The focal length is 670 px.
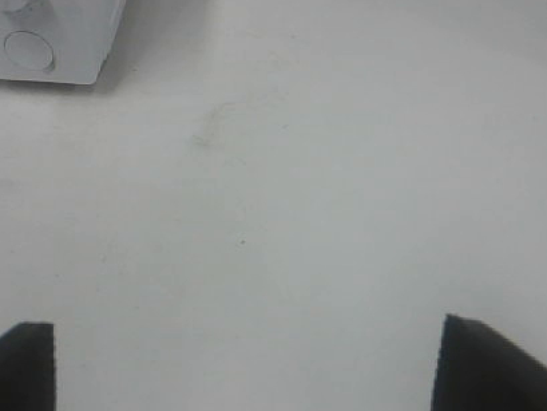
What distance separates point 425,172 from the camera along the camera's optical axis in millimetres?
504

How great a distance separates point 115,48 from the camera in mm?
572

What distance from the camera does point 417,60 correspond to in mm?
589

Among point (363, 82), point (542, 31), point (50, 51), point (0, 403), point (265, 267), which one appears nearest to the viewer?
point (0, 403)

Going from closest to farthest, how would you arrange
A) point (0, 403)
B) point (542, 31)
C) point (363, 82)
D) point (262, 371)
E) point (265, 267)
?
point (0, 403)
point (262, 371)
point (265, 267)
point (363, 82)
point (542, 31)

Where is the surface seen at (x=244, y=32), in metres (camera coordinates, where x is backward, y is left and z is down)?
(-0.599, 0.027, -0.156)

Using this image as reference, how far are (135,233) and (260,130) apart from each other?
13.4 cm

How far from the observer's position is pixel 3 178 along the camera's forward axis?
1.545 ft

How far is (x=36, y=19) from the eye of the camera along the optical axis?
469mm

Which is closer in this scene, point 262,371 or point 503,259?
point 262,371

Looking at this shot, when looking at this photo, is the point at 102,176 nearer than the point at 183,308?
No

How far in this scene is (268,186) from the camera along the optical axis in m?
0.48

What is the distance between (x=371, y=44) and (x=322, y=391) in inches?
13.17

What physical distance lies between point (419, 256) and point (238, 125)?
173 millimetres

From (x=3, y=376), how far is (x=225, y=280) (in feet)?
1.10

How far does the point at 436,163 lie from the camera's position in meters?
0.51

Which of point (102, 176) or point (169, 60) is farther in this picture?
point (169, 60)

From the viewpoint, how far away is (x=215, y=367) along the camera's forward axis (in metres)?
0.39

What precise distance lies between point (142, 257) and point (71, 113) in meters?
0.15

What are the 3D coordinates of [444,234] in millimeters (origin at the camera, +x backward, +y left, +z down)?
(-466, -118, 20)

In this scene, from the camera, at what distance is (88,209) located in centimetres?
45.9

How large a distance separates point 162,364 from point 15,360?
0.30m

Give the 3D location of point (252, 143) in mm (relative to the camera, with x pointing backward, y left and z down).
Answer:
(-510, 16, -47)
